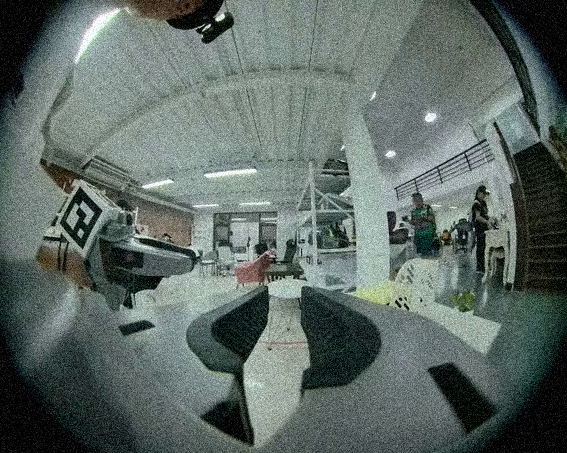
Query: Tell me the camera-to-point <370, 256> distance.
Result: 3.6 feet.
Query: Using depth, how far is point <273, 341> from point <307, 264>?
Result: 4.8 feet.
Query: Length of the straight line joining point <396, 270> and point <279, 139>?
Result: 9.7 feet.
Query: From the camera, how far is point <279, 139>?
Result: 7.2 feet.
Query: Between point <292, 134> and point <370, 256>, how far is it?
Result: 7.2 feet.
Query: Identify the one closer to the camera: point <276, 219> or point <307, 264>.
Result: Point <307, 264>.
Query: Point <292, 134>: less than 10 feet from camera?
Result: Yes.
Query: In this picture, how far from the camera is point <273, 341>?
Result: 4.0 feet.
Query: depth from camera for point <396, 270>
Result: 5.5 feet.
